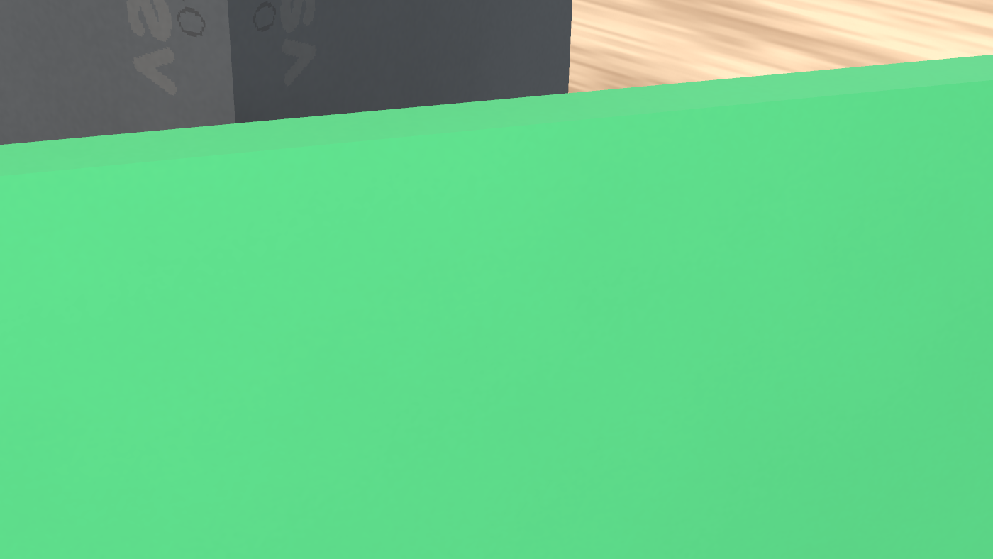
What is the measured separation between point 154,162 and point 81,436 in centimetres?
2.7

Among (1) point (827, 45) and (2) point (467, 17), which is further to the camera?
(1) point (827, 45)

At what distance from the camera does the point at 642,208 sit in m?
0.139

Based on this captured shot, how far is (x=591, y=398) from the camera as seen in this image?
14.7 cm

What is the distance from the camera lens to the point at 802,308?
0.493 ft

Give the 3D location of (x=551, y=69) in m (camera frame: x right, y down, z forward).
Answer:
(0.007, -0.028, 0.193)

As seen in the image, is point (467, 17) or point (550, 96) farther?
point (467, 17)

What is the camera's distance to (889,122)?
0.470 feet

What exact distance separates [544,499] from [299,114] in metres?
0.047

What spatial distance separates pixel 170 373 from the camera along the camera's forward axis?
5.16 inches

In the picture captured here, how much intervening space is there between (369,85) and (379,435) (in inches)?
1.53

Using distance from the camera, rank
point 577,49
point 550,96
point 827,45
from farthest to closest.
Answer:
point 577,49, point 827,45, point 550,96

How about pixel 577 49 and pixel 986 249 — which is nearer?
pixel 986 249

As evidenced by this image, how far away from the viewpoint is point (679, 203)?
14.0cm

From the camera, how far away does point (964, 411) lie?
0.539 feet

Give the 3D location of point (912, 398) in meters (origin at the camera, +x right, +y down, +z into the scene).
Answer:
(0.046, 0.013, 0.161)

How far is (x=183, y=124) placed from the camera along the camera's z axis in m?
0.141

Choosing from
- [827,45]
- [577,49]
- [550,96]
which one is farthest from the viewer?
[577,49]

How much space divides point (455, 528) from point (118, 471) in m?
0.035

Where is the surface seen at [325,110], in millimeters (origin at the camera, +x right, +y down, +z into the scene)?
(-18, -17, 150)

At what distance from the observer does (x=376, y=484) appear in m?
0.143

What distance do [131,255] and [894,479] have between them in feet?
0.296
